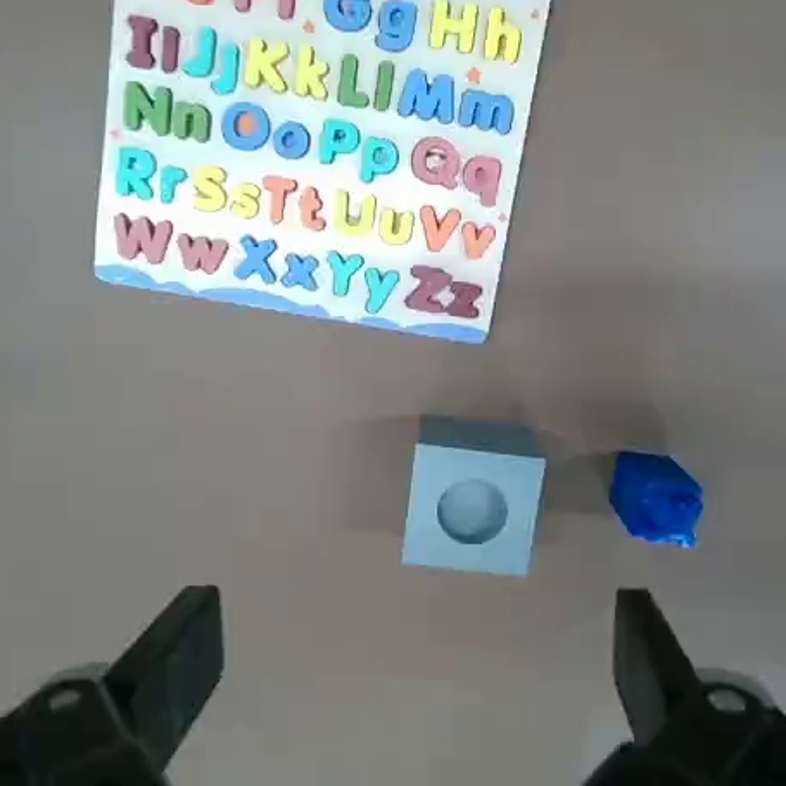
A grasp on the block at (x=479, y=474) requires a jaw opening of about 0.089 m.
